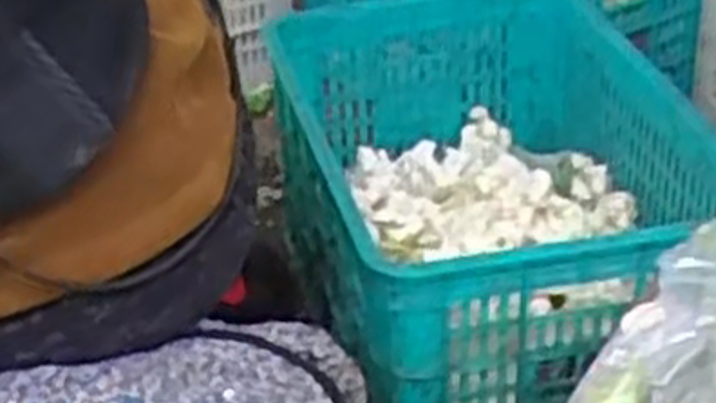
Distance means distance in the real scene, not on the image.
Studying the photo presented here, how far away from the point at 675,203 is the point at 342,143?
43.1 cm

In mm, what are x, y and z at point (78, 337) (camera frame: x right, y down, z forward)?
(-159, 77, 727)

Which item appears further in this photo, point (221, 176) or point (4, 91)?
point (221, 176)

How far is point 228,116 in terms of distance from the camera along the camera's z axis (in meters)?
0.809

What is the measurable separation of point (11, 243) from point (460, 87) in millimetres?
983

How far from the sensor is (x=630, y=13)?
1.635 meters

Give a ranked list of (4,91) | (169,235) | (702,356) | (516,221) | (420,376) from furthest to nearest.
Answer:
(516,221), (420,376), (702,356), (169,235), (4,91)

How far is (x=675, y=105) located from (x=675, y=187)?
0.084 metres

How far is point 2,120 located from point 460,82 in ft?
3.291

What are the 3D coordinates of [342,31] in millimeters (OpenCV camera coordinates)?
(-18, -197, 1495)

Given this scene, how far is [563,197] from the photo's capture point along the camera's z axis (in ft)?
4.210

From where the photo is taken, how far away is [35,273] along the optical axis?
0.696 m

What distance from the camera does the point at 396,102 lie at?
1556 millimetres

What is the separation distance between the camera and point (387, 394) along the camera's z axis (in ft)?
3.570

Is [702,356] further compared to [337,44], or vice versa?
[337,44]

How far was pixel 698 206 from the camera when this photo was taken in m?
1.160

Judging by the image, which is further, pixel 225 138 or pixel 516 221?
pixel 516 221

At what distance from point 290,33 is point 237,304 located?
1.196ft

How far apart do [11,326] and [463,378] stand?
480 mm

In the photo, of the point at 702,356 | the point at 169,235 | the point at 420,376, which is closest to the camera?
the point at 169,235

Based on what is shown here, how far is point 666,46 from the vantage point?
5.621 ft

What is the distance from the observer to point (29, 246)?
0.688 metres

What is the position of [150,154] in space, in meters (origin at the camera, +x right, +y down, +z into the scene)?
(-0.117, -0.026, 0.720)
